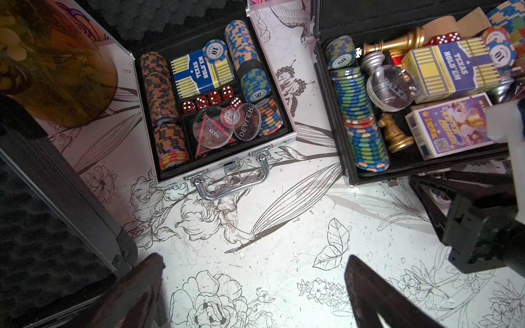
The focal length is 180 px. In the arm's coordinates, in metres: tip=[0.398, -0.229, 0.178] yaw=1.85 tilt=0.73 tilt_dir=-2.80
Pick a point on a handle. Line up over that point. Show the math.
Handle: pixel (210, 196)
Where the gripper would land: (260, 232)
Offset right in the image ≈ -0.069 m
Offset up in the image ≈ 0.046 m
Image right, in the arm's axes = (cos(yaw), sin(yaw)) = (cos(1.85), sin(1.85)) = (-0.276, 0.961)
Image up, in the arm's axes = (-sin(yaw), cos(yaw)) = (-0.961, -0.276)
Move = offset right × image right + offset up × image up = -0.069 × (-0.276, 0.961) + 0.046 × (-0.961, -0.276) = (-0.025, -0.079) m
Goal = tip + move = (0.398, -0.229) + (-0.025, -0.079) = (0.373, -0.308) m
Length of the move = √((-0.025)² + (-0.079)²) = 0.083 m
Lined up before the move (within 0.02 m)? 0.083 ≥ 0.02, so no
